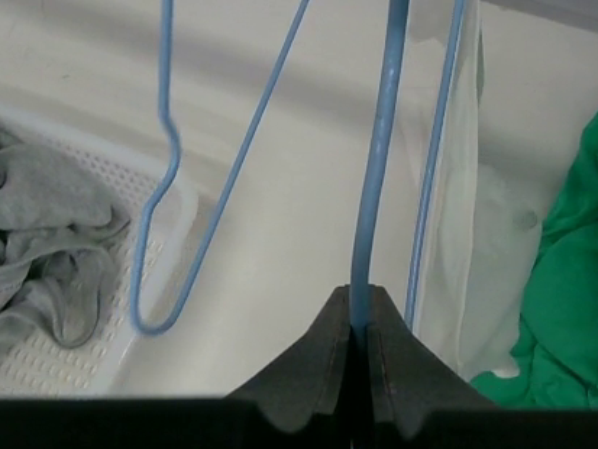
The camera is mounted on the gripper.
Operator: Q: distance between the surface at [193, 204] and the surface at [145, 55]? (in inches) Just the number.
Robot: 11.2
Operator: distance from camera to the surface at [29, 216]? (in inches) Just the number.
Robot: 19.9
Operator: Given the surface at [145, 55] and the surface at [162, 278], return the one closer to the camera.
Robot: surface at [162, 278]
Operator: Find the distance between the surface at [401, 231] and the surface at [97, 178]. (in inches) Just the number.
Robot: 11.4
